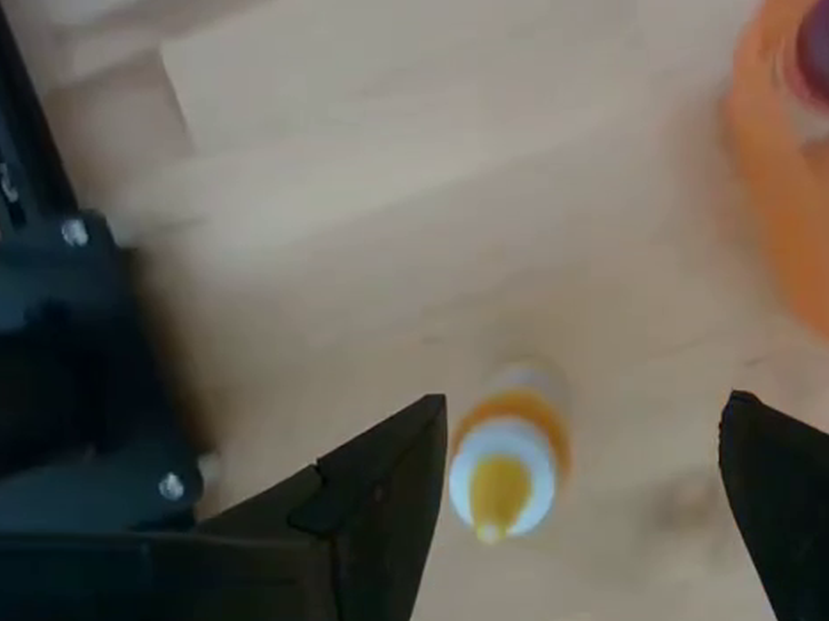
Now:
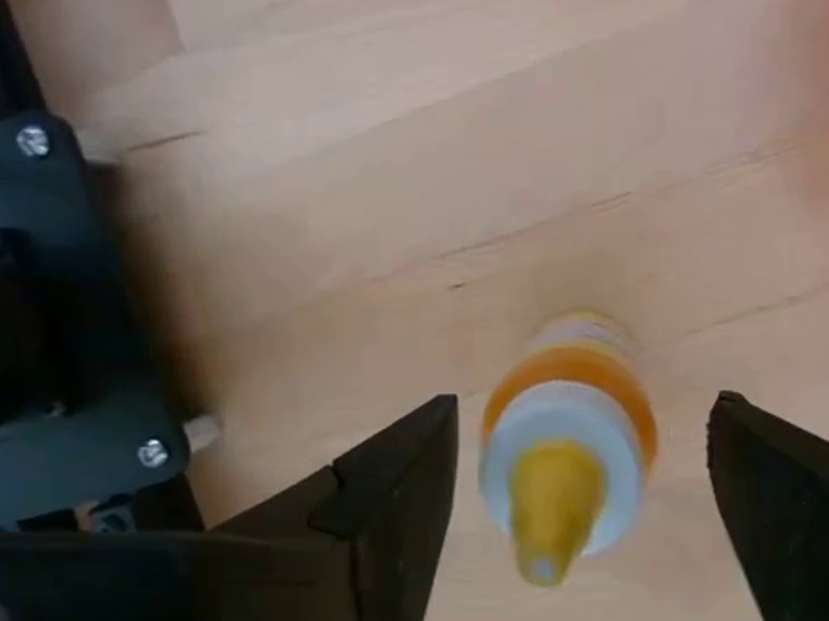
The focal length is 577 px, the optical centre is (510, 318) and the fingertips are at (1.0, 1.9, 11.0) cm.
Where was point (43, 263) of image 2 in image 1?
[78, 333]
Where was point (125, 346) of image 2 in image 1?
[152, 400]
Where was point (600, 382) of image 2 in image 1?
[533, 417]
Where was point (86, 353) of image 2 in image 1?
[118, 407]
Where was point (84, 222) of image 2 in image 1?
[120, 300]
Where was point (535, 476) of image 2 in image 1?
[484, 483]
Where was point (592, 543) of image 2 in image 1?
[518, 526]
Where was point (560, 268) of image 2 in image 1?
[509, 326]
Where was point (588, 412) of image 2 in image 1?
[519, 439]
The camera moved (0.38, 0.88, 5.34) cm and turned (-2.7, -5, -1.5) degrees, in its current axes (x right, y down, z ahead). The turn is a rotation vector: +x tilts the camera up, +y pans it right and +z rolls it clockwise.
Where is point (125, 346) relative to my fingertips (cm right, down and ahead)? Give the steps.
Same point in image 1: (152, 400)
Lens distortion: small
Without the rotation = (152, 400) rotated by (2.7, 5, 1.5) degrees = (218, 361)
Shift in x = 218 − 125 = 93 px
Pixels from centre = 218 − 510 = -292 px
Depth = (focal length × move right − pixels from centre × move ahead) ÷ shift = (577 × 0.38 − (-292) × 5.34) ÷ 93 = (219.26 − (-1559.28)) ÷ 93 = 1778.54 ÷ 93 = 19.1 cm
Right of the camera ≈ -12.9 cm
Down from the camera ≈ 0.9 cm
Offset = (right, down, depth) − fingertips = (-12.9, 0.9, 19.1) − (1.0, 1.9, 11.0) = (-13.9, -1.0, 8.1) cm
Between the fingers? no
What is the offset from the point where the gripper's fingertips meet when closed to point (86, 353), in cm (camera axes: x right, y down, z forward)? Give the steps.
Same point in image 1: (118, 407)
Lens distortion: small
Without the rotation = (118, 407) rotated by (2.7, 5, 1.5) degrees = (188, 366)
Shift in x = 188 − 86 = 102 px
Pixels from centre = 188 − 510 = -322 px
Depth = (focal length × move right − pixels from centre × move ahead) ÷ shift = (577 × 0.38 − (-322) × 5.34) ÷ 102 = (219.26 − (-1719.48)) ÷ 102 = 1938.74 ÷ 102 = 19.0 cm
Right of the camera ≈ -14.2 cm
Down from the camera ≈ 1.2 cm
Offset = (right, down, depth) − fingertips = (-14.2, 1.2, 19.0) − (1.0, 1.9, 11.0) = (-15.2, -0.7, 8.0) cm
Between the fingers? no
